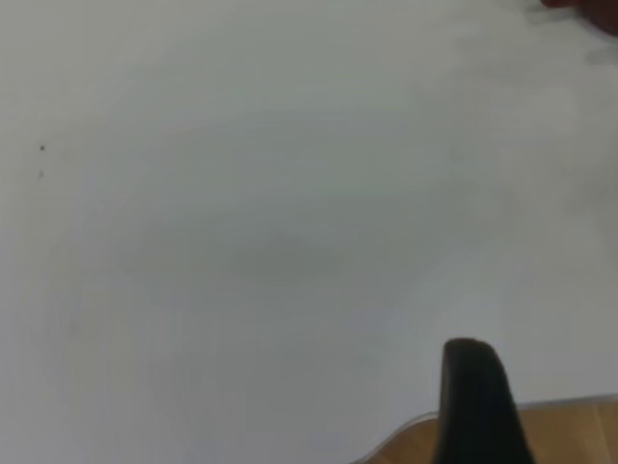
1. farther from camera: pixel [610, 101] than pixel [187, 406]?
yes
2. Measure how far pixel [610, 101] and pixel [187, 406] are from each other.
36.1 centimeters
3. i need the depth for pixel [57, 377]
48.7 centimeters
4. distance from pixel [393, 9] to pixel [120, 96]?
21.6 centimeters
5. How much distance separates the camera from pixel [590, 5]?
57.1 centimeters
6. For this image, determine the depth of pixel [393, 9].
59.8 centimeters
